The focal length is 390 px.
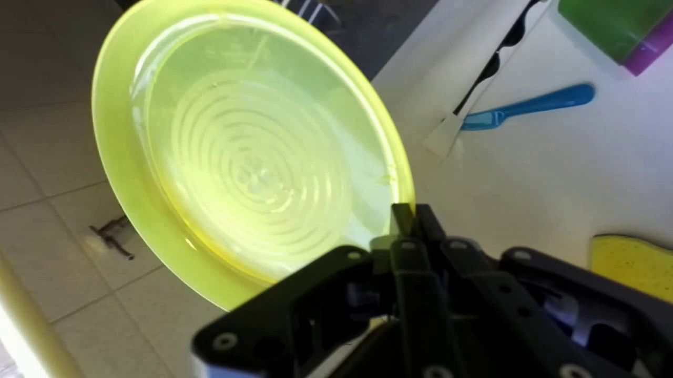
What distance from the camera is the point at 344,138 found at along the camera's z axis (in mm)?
181

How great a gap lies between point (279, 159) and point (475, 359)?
14.5 cm

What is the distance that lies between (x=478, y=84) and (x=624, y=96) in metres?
0.150

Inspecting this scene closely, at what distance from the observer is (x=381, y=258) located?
0.421 ft

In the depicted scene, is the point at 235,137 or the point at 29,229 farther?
the point at 29,229

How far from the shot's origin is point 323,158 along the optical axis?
0.634 feet

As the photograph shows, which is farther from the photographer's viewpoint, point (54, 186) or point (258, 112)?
point (54, 186)

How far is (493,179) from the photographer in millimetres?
508

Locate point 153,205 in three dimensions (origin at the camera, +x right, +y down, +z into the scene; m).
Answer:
(-0.113, 0.009, 0.235)

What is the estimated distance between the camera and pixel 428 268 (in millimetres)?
111

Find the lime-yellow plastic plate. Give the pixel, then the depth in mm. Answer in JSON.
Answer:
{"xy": [258, 157], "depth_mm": 207}

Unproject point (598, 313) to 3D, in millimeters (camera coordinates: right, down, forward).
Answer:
(67, 32, 101)

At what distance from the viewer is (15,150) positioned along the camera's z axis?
363 millimetres

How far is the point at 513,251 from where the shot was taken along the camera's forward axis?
0.125 metres

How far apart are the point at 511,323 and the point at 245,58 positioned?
0.490ft

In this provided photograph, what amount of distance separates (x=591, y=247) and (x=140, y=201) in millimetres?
490

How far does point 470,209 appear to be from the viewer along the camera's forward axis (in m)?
0.535

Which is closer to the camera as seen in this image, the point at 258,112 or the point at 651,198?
the point at 258,112
